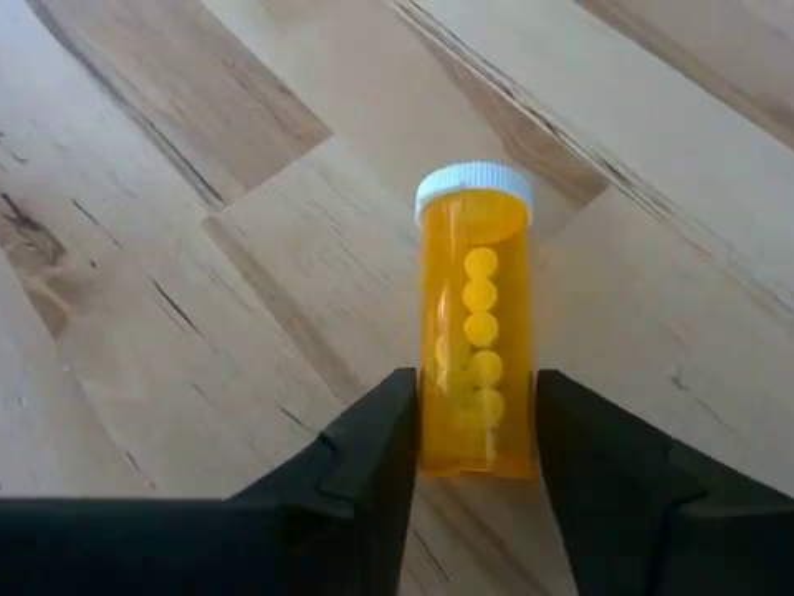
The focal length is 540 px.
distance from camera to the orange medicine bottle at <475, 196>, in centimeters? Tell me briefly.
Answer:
The camera sees the orange medicine bottle at <475, 196> at a depth of 10.8 centimeters.
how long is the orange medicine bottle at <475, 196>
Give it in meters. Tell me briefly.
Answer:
The estimate for the length of the orange medicine bottle at <475, 196> is 0.059 meters.
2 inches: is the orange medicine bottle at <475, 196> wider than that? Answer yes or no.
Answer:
No.
